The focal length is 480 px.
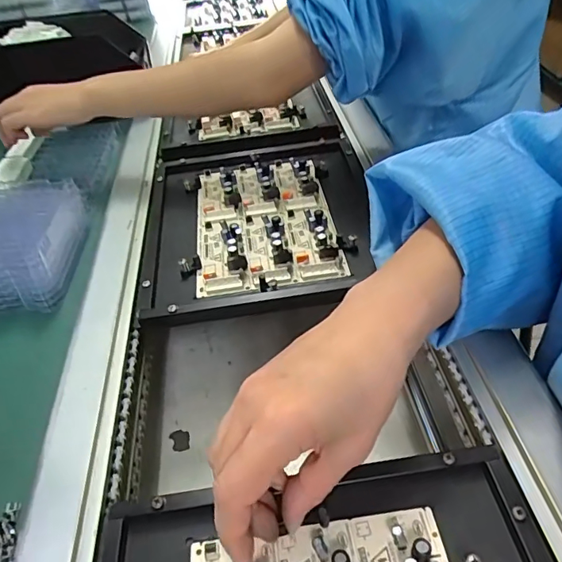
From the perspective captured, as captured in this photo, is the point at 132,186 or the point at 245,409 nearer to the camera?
the point at 245,409

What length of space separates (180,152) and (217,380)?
28.5cm

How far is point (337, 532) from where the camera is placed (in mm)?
267

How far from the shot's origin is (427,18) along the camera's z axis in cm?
44.1

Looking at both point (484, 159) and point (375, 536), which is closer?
point (375, 536)

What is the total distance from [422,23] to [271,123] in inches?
9.90

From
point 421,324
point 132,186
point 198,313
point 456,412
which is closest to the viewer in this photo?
point 421,324

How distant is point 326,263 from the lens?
1.379 ft

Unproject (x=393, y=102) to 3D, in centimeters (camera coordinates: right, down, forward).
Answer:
(12.7, -20.2, 53.9)

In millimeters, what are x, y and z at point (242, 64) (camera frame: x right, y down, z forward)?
(-38, -212, 468)

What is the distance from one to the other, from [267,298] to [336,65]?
0.768ft

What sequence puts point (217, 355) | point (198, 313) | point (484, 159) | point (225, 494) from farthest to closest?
point (217, 355) → point (198, 313) → point (484, 159) → point (225, 494)

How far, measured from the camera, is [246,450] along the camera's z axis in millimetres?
218

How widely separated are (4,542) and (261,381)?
18.2 centimetres

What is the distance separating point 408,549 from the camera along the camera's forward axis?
25.6 cm

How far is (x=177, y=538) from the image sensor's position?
0.27 meters

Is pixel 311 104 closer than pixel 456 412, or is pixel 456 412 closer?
pixel 456 412

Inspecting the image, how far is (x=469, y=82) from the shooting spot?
1.691 ft

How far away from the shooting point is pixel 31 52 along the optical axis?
0.62 m

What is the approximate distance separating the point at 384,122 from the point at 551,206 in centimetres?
35.1

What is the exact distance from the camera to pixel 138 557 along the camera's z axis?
268 mm

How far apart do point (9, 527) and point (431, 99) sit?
0.53 metres

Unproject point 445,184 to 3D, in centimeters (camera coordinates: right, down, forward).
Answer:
(10.7, -6.3, 31.0)
